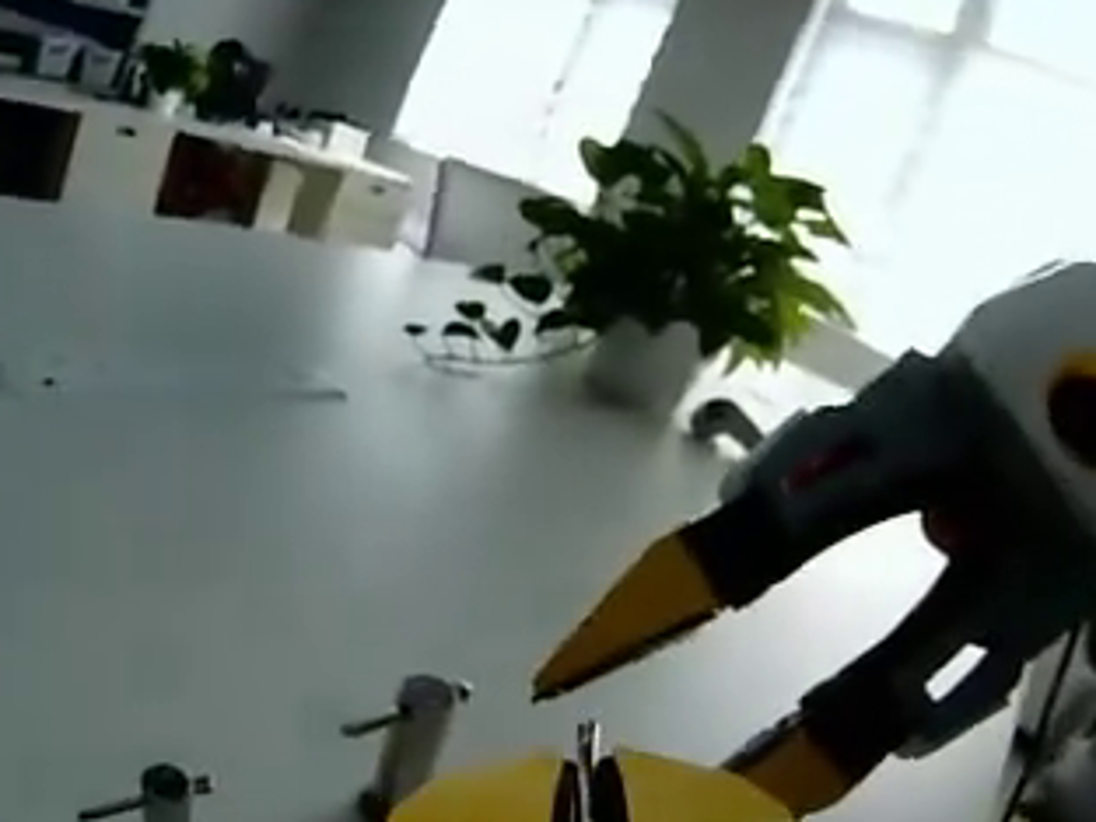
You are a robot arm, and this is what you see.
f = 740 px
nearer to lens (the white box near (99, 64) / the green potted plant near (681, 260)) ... the green potted plant
